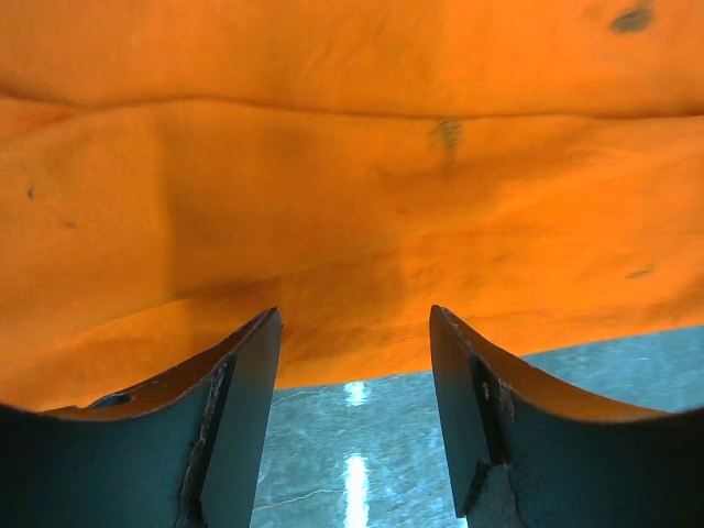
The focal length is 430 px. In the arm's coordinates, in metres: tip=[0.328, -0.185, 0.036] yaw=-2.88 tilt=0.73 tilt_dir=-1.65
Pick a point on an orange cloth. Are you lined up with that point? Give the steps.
Orange cloth: pixel (350, 165)
Going straight down, the gripper lands at: (341, 305)
Gap right in the image ≈ 0.004 m
Gap up in the image ≈ 0.052 m
Image right, in the arm's axes = (cos(yaw), sin(yaw)) = (cos(-2.88), sin(-2.88)) = (-0.966, -0.259)
Image up, in the arm's axes = (-sin(yaw), cos(yaw)) = (0.259, -0.966)
Move = gap right * image right + gap up * image up = 0.004 * (-0.966, -0.259) + 0.052 * (0.259, -0.966) = (0.010, -0.051) m
Target = tip + move = (0.328, -0.185) + (0.010, -0.051) = (0.338, -0.236) m
Length of the move = sqrt(0.010^2 + (-0.051)^2) = 0.052 m
Lined up (within 0.02 m)? 0.052 >= 0.02, so no
